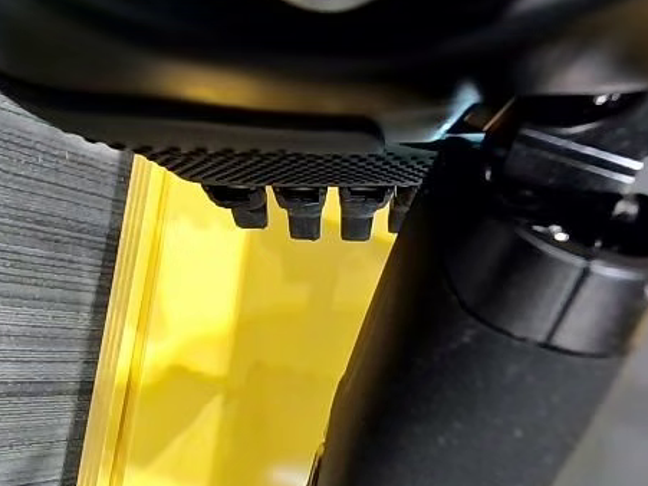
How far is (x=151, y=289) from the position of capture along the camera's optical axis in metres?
0.417

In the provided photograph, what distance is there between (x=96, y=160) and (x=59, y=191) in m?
0.058

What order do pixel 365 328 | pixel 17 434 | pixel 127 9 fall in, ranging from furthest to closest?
pixel 17 434
pixel 365 328
pixel 127 9

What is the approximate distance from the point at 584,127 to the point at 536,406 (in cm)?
4.8

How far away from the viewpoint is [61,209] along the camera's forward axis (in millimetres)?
523

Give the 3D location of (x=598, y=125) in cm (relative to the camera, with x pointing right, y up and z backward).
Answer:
(4.2, 1.8, -6.5)

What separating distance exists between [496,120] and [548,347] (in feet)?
0.126

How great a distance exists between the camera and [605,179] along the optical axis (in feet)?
0.229

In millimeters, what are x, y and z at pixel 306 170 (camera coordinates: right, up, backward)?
(-4, 18, -107)

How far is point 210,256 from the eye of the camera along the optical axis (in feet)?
1.416

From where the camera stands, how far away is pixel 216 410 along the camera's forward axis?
434mm

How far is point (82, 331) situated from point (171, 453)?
0.220 m

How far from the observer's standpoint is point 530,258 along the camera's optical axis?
0.218 feet

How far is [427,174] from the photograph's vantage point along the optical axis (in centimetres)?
8.1

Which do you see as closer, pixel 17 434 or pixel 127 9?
pixel 127 9

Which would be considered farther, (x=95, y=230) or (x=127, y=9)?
(x=95, y=230)

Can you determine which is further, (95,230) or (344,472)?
(95,230)

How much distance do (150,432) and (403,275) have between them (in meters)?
0.400

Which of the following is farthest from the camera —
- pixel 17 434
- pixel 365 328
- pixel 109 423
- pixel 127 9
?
pixel 17 434

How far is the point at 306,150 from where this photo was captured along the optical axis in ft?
0.250

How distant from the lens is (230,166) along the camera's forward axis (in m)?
0.099

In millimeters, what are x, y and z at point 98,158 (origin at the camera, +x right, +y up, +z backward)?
(-276, 102, -550)

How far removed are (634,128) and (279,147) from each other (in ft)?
0.181
